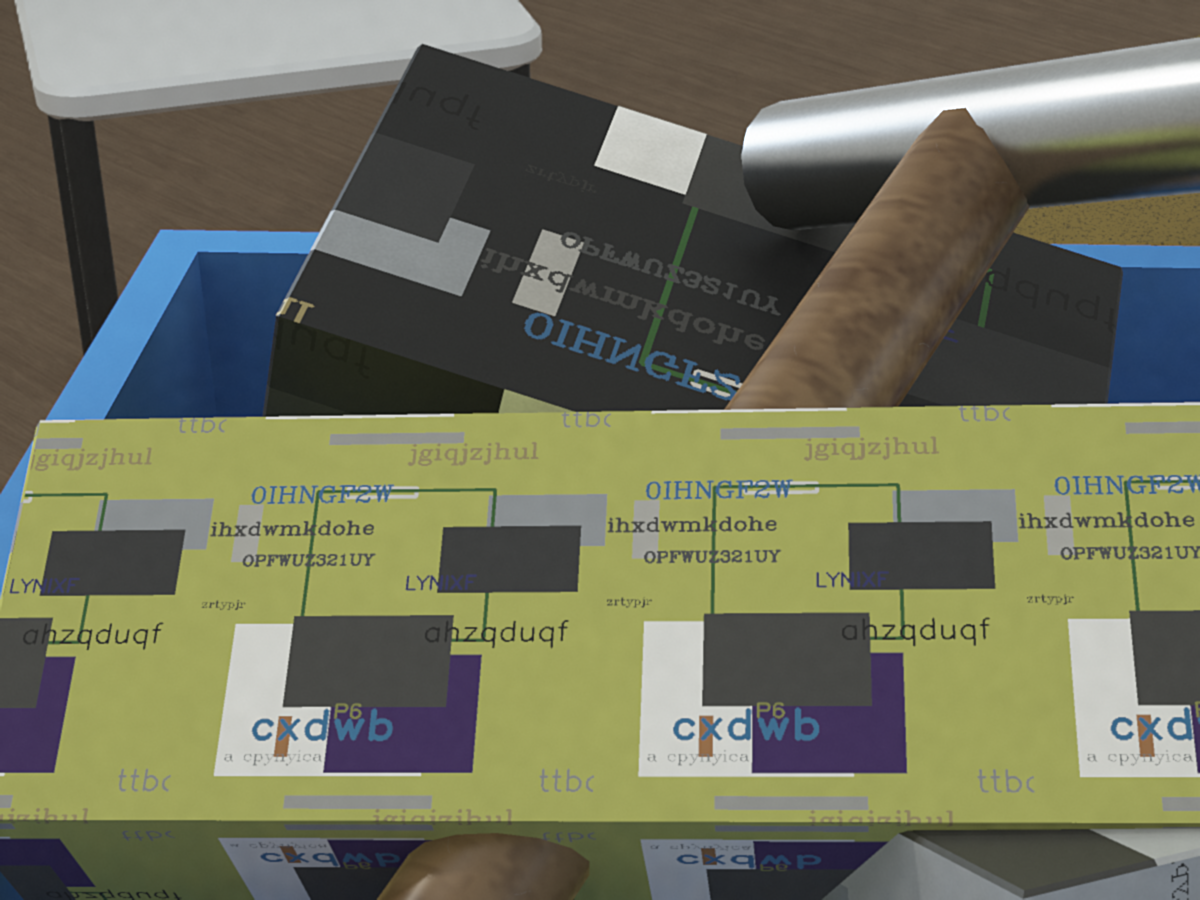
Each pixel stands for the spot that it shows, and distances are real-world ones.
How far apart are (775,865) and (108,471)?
5.06 inches

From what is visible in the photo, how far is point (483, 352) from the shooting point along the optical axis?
0.431 metres

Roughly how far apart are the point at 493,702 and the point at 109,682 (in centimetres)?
6.2

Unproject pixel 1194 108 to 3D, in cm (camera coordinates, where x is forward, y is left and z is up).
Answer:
(38.3, -10.1, 5.8)

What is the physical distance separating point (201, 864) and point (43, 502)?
0.067m

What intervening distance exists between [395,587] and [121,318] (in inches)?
7.68

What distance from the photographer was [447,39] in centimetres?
195.4

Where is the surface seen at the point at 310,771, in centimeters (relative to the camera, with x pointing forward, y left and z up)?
(34.4, 4.4, -4.9)

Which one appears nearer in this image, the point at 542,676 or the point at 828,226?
the point at 542,676

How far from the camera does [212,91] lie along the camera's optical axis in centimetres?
189.6

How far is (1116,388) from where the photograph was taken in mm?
561

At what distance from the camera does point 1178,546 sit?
0.351 metres

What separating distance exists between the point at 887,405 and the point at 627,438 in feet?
0.168

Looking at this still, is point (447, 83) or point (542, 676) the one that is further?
point (447, 83)

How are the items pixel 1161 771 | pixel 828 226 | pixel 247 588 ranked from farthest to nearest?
1. pixel 828 226
2. pixel 247 588
3. pixel 1161 771

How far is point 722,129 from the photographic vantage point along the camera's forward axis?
9.820 feet

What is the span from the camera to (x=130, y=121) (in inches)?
120.45

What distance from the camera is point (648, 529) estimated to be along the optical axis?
1.187ft

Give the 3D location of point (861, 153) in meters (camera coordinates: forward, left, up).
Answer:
(0.439, -0.051, 0.058)

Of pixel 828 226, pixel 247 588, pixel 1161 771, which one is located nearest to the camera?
pixel 1161 771

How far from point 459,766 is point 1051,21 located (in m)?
3.152

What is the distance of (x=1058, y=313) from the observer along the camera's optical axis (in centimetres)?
47.3
